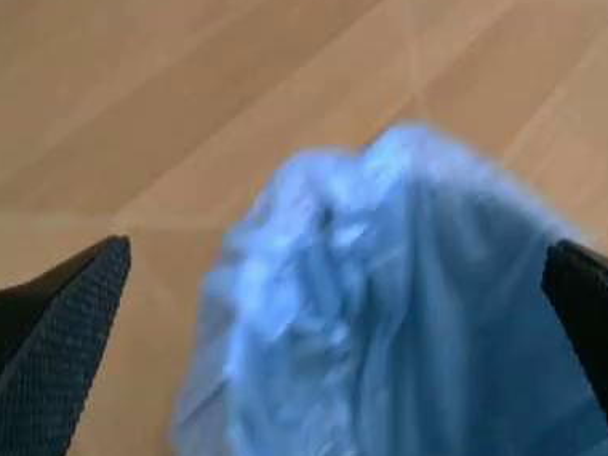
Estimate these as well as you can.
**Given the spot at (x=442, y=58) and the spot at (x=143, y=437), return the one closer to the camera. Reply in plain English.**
That would be the spot at (x=143, y=437).

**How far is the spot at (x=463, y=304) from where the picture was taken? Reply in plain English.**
13.8 in or so.

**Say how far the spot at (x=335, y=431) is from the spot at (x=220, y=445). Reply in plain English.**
~7.0 in

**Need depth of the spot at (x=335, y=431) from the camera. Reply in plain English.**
That's 16.1 in.

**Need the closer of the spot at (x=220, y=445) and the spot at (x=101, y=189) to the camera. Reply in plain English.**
The spot at (x=220, y=445) is the nearer one.

